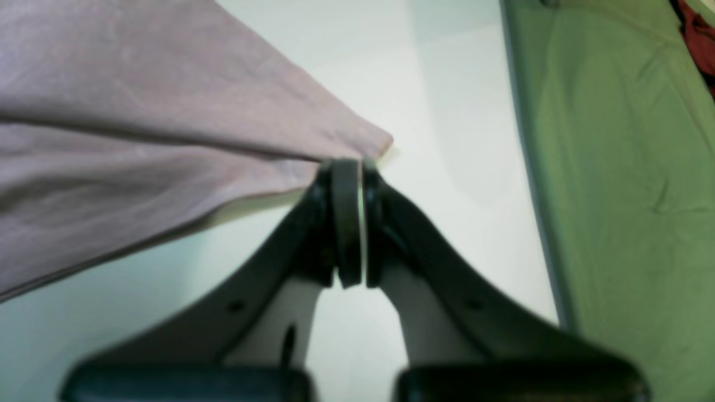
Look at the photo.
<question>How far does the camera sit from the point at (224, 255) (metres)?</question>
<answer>0.184</answer>
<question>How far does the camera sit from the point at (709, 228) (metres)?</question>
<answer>0.315</answer>
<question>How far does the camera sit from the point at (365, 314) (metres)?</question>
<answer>0.197</answer>
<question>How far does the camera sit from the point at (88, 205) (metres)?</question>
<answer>0.171</answer>
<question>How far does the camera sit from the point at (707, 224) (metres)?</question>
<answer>0.315</answer>
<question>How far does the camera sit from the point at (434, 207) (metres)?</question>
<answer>0.232</answer>
